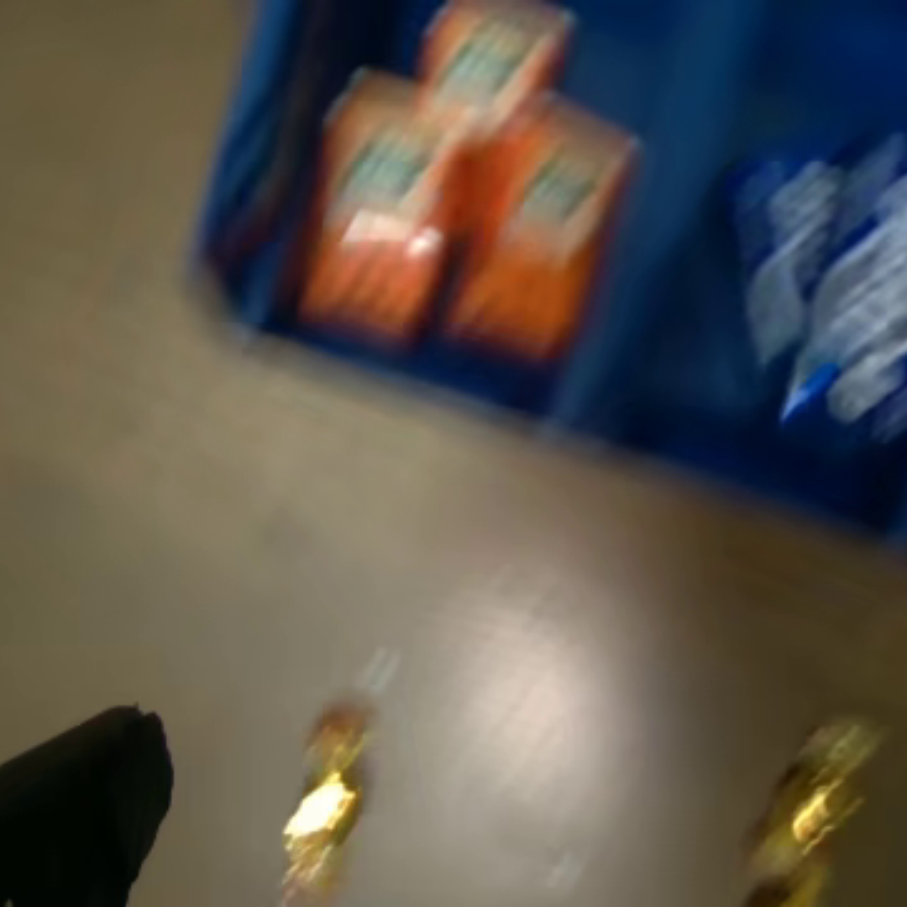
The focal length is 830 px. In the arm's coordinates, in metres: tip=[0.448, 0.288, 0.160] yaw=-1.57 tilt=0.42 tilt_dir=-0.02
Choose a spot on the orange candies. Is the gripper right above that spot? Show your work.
Orange candies: at (452, 187)
Going straight down, the gripper lands at: (561, 516)
Offset right in the picture ≈ -0.032 m
Offset up in the picture ≈ 0.096 m
Picture right, in the arm's axes = (cos(yaw), sin(yaw)) = (cos(-1.57), sin(-1.57)) = (0.001, -1.000)
Picture up, in the arm's axes = (-sin(yaw), cos(yaw)) = (1.000, 0.001)
Move = offset right × picture right + offset up × picture up = -0.032 × (0.001, -1.000) + 0.096 × (1.000, 0.001) = (0.096, 0.032) m
Goal = tip + move = (0.448, 0.288) + (0.096, 0.032) = (0.544, 0.320) m
Distance to move = √(0.096² + 0.032²) = 0.101 m
Lined up (within 0.02 m)? 0.101 ≥ 0.02, so no
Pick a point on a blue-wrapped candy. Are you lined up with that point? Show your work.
Blue-wrapped candy: at (867, 253)
Going straight down, the gripper lands at: (561, 516)
Offset right in the picture ≈ 0.080 m
Offset up in the picture ≈ 0.078 m
Picture right, in the arm's axes = (cos(yaw), sin(yaw)) = (cos(-1.57), sin(-1.57)) = (0.001, -1.000)
Picture up, in the arm's axes = (-sin(yaw), cos(yaw)) = (1.000, 0.001)
Move = offset right × picture right + offset up × picture up = 0.080 × (0.001, -1.000) + 0.078 × (1.000, 0.001) = (0.078, -0.080) m
Goal = tip + move = (0.448, 0.288) + (0.078, -0.080) = (0.526, 0.208) m
Distance to move = √(0.078² + (-0.080)²) = 0.112 m
Lined up (within 0.02 m)? 0.112 ≥ 0.02, so no
